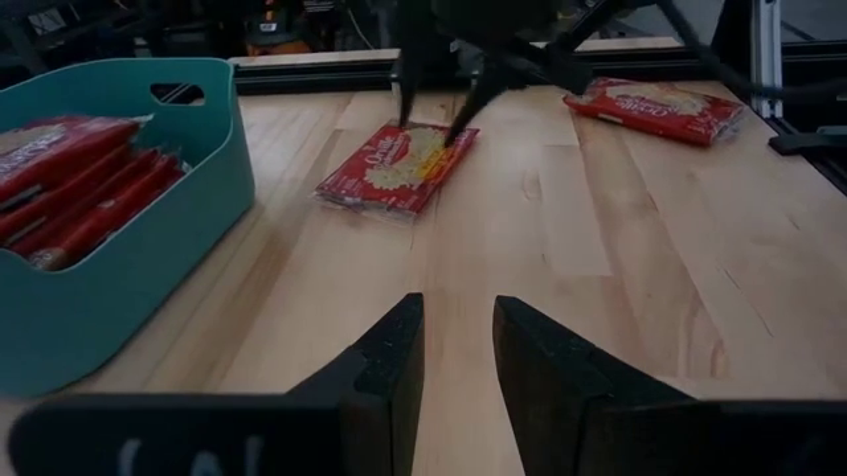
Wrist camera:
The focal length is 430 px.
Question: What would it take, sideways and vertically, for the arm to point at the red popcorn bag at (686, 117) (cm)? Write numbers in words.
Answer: right twenty-five centimetres, up three centimetres

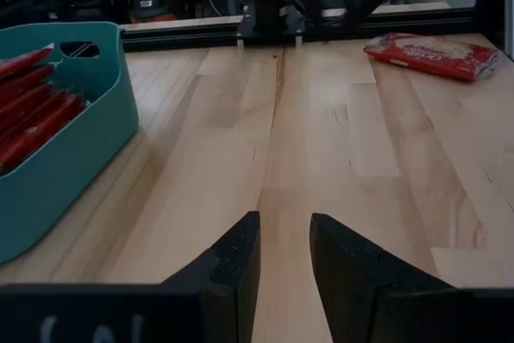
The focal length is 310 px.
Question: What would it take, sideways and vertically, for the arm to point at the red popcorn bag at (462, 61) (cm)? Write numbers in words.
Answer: right twenty-six centimetres, up six centimetres

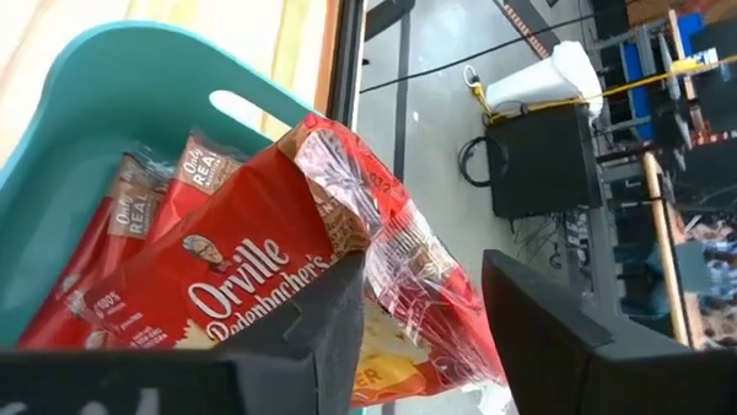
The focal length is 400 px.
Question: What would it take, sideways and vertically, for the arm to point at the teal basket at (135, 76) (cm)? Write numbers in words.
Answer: left fourteen centimetres, up four centimetres

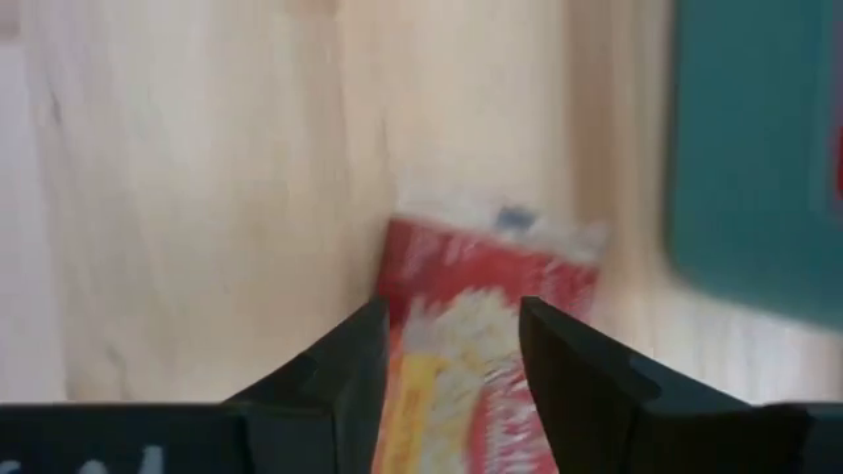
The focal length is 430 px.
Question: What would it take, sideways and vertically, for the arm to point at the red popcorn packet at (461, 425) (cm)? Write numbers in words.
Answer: right one centimetre, down eight centimetres

